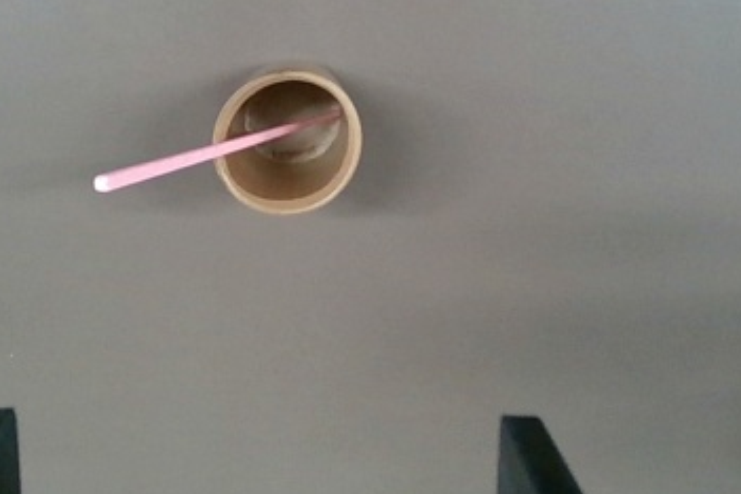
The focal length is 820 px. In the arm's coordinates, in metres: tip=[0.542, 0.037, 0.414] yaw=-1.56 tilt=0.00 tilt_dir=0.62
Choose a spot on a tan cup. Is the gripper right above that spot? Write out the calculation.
Tan cup: at (269, 169)
Spot straight below the gripper: (299, 155)
Error right in the picture ≈ -0.020 m
Error up in the picture ≈ -0.005 m
Picture right, in the arm's axes = (cos(yaw), sin(yaw)) = (cos(-1.56), sin(-1.56)) = (0.011, -1.000)
Picture up, in the arm's axes = (-sin(yaw), cos(yaw)) = (1.000, 0.011)
Move = error right · picture right + error up · picture up = -0.020 · (0.011, -1.000) + (-0.005) · (1.000, 0.011) = (-0.005, 0.020) m
Target = tip + move = (0.542, 0.037) + (-0.005, 0.020) = (0.537, 0.057) m
Length of the move = √((-0.005)² + 0.020²) = 0.021 m
Lined up (within 0.02 m)? 0.021 ≥ 0.02, so no
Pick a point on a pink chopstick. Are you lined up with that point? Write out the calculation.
Pink chopstick: at (138, 174)
Spot straight below the gripper: (299, 155)
Error right in the picture ≈ -0.073 m
Error up in the picture ≈ 0.018 m (measured in the arm's xy plane; from this camera angle, the point appears below the landing spot)
Picture right, in the arm's axes = (cos(yaw), sin(yaw)) = (cos(-1.56), sin(-1.56)) = (0.011, -1.000)
Picture up, in the arm's axes = (-sin(yaw), cos(yaw)) = (1.000, 0.011)
Move = error right · picture right + error up · picture up = -0.073 · (0.011, -1.000) + 0.018 · (1.000, 0.011) = (0.017, 0.073) m
Target = tip + move = (0.542, 0.037) + (0.017, 0.073) = (0.559, 0.110) m
Length of the move = √(0.017² + 0.073²) = 0.075 m
Lined up (within 0.02 m)? 0.075 ≥ 0.02, so no
